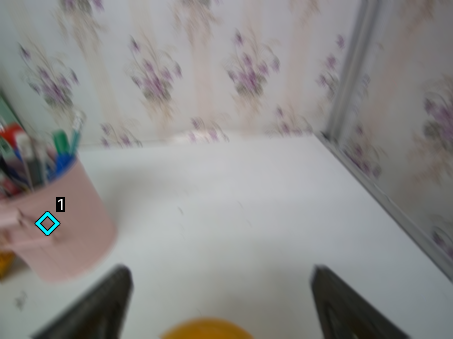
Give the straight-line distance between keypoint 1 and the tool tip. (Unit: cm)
17.6
